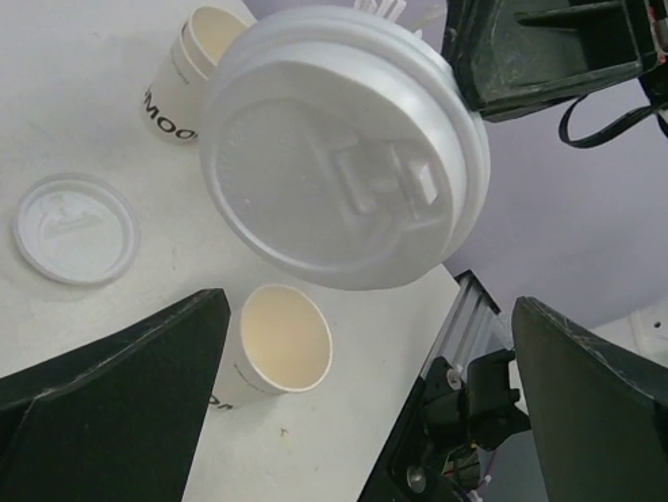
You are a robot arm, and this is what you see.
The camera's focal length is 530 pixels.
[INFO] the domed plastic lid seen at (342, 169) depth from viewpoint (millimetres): 143
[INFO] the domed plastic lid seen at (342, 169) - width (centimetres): 8.3
